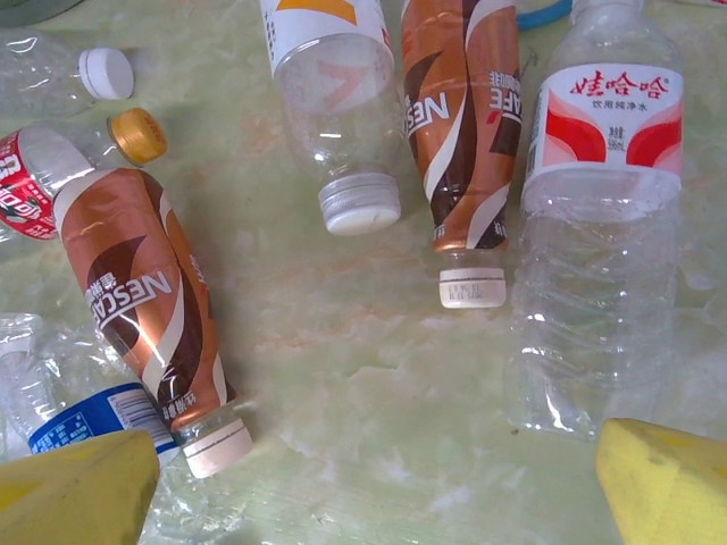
Operator: With left and right reversed by mistake, which of the white-labelled bottle at (x=332, y=59) or the brown Nescafe bottle at (x=134, y=266) would be picked as 'the one on the left'?
Robot: the white-labelled bottle
Operator: Would it be a mistake to describe the brown Nescafe bottle at (x=134, y=266) as being to the right of the white-labelled bottle at (x=332, y=59) in this photo?
Robot: yes
